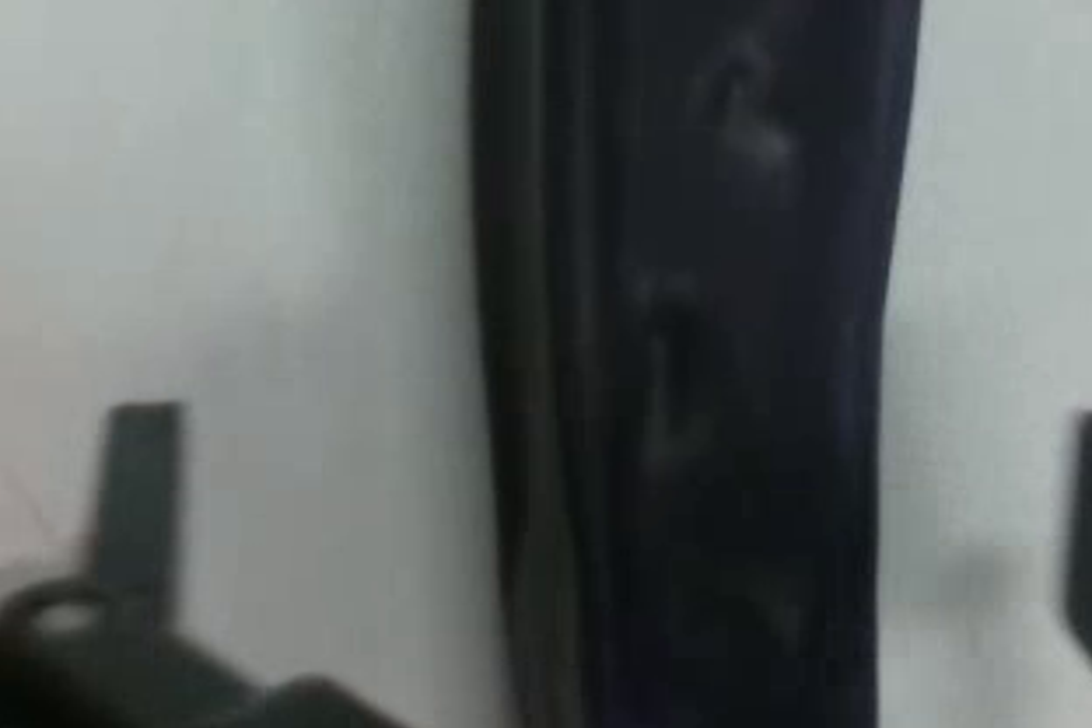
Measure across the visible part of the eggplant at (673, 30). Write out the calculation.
Physical size ≈ 4.3 cm
Endpoints: (474, 18), (914, 45)
Size in pixels = √((914 − 474)² + (45 − 18)²) = 441 px
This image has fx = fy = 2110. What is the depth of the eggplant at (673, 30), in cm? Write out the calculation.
Distance = focal length × physical size / size in pixels = 2110 × 4.3 / 441 = 20.6 cm
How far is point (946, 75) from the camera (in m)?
0.224
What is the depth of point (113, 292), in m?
0.220
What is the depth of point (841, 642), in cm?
19.4
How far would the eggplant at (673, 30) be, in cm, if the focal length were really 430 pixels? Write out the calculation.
Distance = focal length × physical size / size in pixels = 430 × 4.3 / 441 = 4.2 cm
